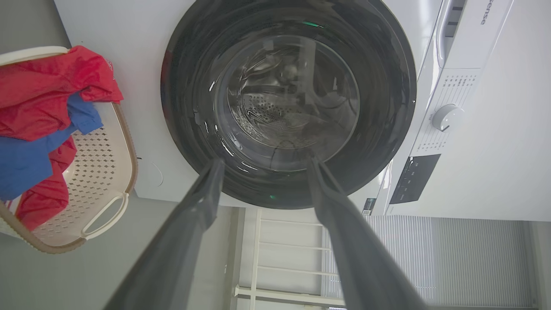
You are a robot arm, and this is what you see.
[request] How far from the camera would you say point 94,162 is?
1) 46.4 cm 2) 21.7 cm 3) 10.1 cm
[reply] 1
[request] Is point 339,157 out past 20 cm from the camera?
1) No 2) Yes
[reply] 2
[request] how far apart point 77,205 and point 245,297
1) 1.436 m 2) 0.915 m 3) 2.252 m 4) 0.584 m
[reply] 3
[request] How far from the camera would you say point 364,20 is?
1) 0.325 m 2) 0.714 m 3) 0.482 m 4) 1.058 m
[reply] 1
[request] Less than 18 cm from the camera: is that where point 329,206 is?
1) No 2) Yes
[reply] 2
